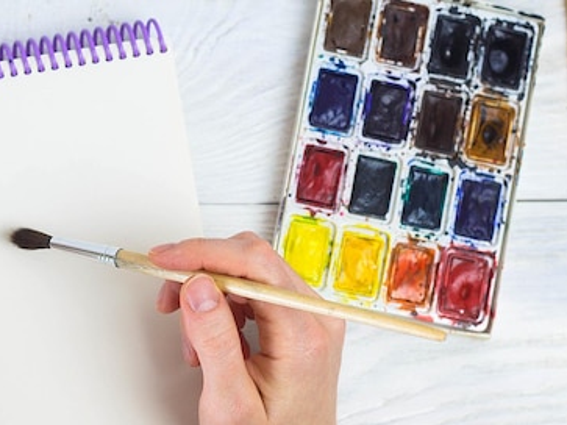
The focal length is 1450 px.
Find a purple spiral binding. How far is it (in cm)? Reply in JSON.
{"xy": [19, 57], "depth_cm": 68.6}
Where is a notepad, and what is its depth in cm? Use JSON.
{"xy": [44, 316], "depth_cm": 68.3}
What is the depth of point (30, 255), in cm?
68.1
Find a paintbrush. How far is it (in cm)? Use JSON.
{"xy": [227, 285], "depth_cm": 61.6}
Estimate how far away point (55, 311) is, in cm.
68.3
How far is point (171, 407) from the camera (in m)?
0.69
